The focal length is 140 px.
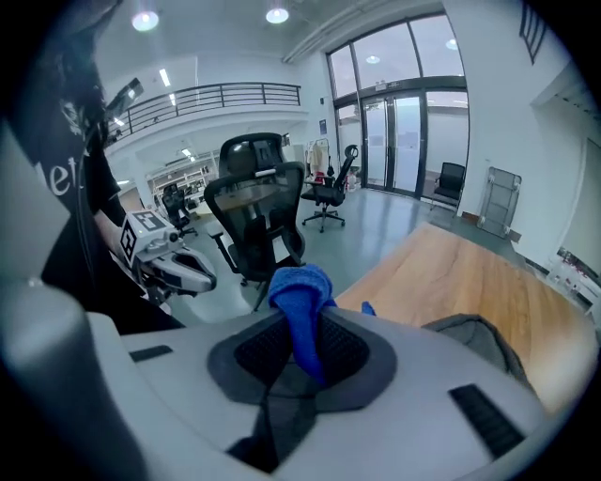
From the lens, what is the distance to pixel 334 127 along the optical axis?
3805 mm

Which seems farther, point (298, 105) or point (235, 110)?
point (298, 105)

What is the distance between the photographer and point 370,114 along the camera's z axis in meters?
2.84

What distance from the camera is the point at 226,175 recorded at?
21.14 inches

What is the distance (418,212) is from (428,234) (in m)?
2.63

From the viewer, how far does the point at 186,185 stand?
11.769 ft

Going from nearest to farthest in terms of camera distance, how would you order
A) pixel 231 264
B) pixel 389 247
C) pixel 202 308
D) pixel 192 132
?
pixel 231 264 → pixel 202 308 → pixel 389 247 → pixel 192 132

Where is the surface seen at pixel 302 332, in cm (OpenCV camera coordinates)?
(0.1, 7.6, 10.0)

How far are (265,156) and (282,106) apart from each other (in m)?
5.06

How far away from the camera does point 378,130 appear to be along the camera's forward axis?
9.528ft

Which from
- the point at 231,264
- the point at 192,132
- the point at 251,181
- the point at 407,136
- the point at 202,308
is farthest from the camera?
the point at 192,132

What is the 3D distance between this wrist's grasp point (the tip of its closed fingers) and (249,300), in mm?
1316

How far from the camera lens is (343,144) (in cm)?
396.1

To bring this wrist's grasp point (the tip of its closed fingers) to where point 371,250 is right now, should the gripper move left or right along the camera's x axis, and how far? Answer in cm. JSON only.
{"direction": "right", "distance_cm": 86.3}

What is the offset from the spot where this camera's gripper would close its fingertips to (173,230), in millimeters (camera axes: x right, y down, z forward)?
(-226, -62, 99)

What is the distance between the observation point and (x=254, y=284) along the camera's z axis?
4.458 feet

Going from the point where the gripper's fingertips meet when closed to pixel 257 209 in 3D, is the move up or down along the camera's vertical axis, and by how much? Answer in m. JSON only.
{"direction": "up", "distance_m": 0.188}

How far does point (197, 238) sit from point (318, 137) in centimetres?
462.8

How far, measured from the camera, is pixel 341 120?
362.5cm

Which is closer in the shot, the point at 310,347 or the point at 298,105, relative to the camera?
the point at 310,347

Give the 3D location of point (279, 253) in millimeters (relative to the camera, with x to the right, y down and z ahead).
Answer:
(-134, 105, 838)

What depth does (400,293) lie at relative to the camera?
0.890 feet

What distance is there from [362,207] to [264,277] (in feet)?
8.46

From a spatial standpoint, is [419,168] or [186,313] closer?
[186,313]

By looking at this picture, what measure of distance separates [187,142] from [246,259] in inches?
202.22

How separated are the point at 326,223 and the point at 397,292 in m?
2.09

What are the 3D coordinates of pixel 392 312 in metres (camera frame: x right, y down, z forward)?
(0.184, 0.156, 0.240)
